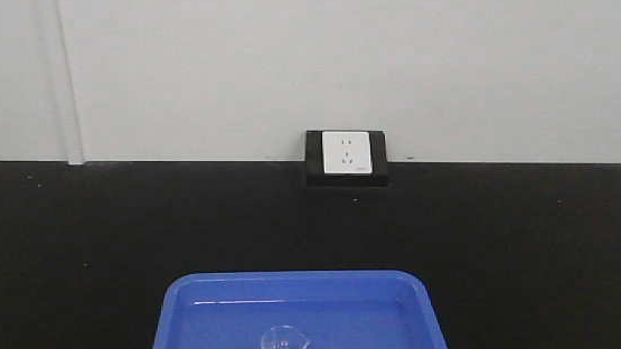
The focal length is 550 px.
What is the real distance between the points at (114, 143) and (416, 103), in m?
0.57
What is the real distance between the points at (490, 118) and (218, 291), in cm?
60.6
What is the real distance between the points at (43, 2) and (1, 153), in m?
0.32
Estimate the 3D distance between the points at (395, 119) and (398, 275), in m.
0.36
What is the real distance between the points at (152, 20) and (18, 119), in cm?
33.5
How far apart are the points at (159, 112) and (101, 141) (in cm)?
13.4
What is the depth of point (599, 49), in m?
0.96
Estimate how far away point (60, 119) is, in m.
1.03
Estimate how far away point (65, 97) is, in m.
1.01
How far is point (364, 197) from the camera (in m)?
0.96
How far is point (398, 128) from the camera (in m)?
1.03
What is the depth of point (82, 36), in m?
0.97
